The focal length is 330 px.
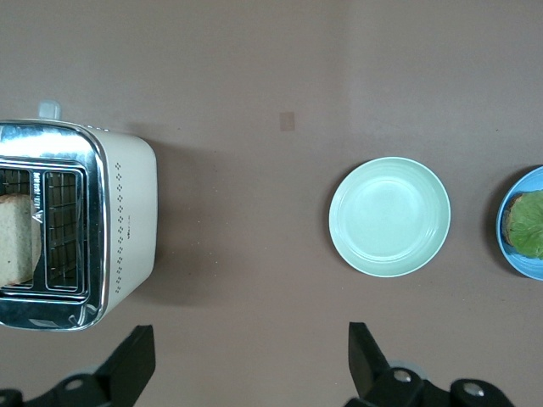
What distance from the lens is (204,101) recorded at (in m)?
0.530

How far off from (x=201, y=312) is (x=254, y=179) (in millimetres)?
252

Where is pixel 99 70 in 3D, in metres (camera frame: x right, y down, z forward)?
(-0.280, -0.219, 0.523)

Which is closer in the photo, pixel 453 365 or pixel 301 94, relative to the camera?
pixel 301 94

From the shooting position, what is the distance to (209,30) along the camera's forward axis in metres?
0.516

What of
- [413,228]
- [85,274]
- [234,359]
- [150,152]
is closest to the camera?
[85,274]

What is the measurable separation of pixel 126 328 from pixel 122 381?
531mm

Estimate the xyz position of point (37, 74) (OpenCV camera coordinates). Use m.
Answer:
(-0.380, -0.214, 0.523)

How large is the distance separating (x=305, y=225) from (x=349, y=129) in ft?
0.570

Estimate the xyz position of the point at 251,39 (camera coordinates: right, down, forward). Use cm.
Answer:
(-3.6, -26.6, 51.8)

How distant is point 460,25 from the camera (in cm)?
51.5

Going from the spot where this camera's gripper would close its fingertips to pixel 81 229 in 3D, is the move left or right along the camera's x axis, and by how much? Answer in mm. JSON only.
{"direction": "left", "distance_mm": 209}

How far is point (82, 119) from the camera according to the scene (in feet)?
1.749

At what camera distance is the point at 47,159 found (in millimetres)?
359

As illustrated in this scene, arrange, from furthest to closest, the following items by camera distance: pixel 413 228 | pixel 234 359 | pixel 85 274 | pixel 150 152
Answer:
pixel 234 359 → pixel 413 228 → pixel 150 152 → pixel 85 274

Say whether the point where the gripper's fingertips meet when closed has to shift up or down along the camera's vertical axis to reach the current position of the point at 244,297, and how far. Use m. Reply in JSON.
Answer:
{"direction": "down", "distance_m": 0.095}

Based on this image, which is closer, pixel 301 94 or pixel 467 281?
pixel 301 94

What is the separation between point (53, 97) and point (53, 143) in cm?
23.3

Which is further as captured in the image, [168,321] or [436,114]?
[168,321]

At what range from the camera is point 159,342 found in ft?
1.921

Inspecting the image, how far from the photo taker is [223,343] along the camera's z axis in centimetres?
58.6

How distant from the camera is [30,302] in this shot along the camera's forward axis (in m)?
0.381

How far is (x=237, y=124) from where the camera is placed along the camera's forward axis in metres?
0.535

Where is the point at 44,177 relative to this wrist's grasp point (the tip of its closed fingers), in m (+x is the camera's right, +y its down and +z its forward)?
(-0.247, -0.095, 0.200)

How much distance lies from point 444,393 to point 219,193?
0.477 metres

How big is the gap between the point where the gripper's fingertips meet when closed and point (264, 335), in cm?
45.1

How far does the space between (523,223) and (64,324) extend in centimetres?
67.6
